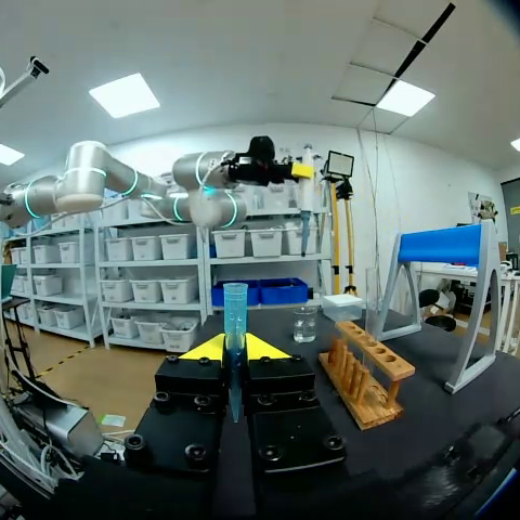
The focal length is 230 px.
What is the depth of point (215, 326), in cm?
74.1
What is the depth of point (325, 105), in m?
2.103
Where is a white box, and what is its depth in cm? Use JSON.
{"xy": [228, 241], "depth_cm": 197.6}
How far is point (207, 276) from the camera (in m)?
2.022
